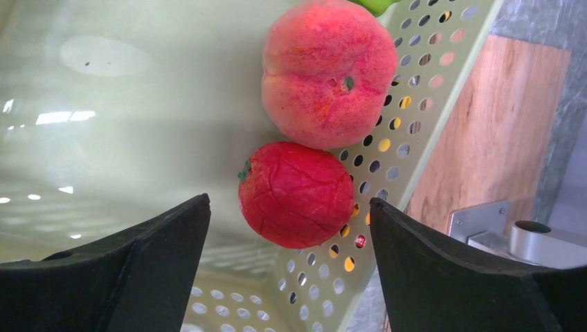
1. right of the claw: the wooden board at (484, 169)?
yes
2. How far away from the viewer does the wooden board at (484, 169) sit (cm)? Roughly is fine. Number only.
31
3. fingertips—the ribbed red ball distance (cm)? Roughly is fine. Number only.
1
